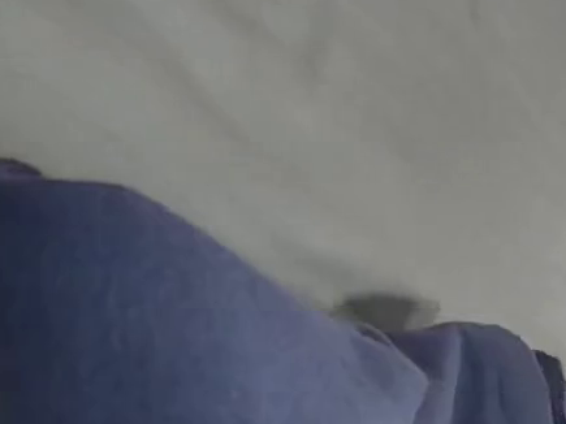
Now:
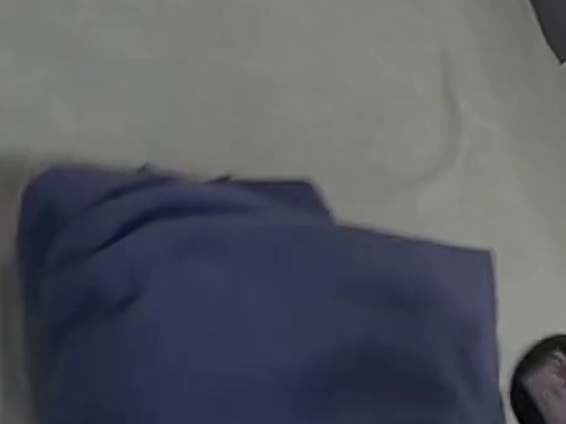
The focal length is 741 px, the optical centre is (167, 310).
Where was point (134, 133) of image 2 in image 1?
[435, 242]
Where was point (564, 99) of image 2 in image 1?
out of view
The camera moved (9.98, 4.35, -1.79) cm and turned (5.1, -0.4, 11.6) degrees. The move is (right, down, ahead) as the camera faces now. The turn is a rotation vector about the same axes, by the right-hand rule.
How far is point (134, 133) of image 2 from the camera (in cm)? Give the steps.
Match in image 1: (435, 242)
Lens distortion: too large to triangulate
Estimated depth ≈ 25.8 cm
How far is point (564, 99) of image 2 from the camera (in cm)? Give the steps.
Match in image 1: out of view, so can't triangulate
Estimated depth ≈ 84.8 cm
